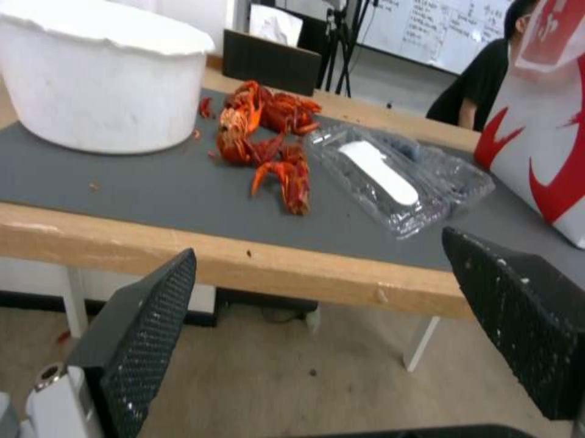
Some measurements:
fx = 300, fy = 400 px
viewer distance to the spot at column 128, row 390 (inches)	3
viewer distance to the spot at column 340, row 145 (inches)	18
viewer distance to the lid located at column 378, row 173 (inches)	15
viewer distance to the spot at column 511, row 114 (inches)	22
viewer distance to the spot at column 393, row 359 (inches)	50
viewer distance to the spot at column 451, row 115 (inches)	76
